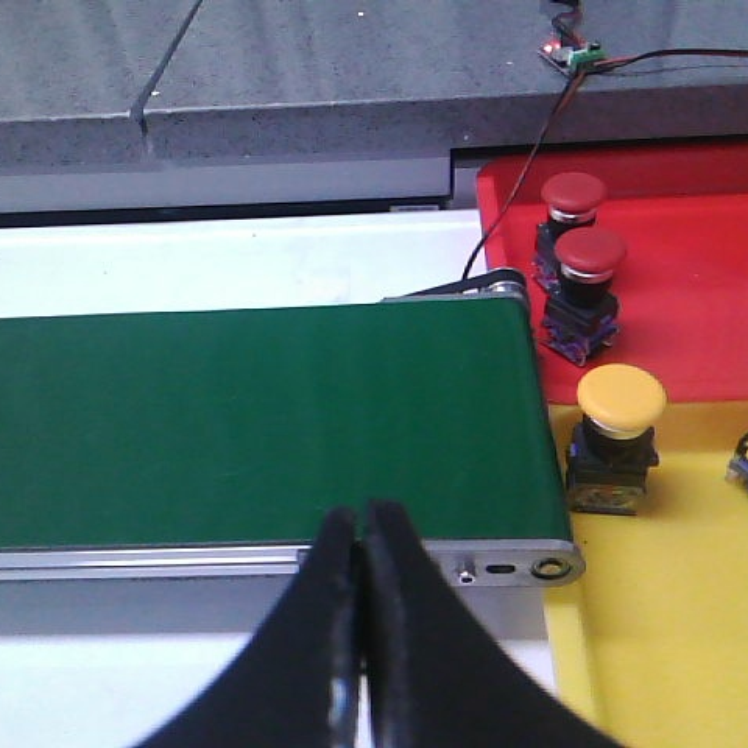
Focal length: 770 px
<question>Before I do anything, I need to know how wide the yellow button at <624, 398> is. Answer in millimetres.</question>
<answer>approx. 37 millimetres</answer>
<question>Now find how far the yellow button at <624, 398> is from the red tray at <739, 279>. Answer in millimetres.</question>
<answer>approx. 219 millimetres</answer>
<question>In terms of depth, which comes first from the camera: the red tray at <739, 279> or the yellow tray at <708, 630>?</question>
<answer>the yellow tray</answer>
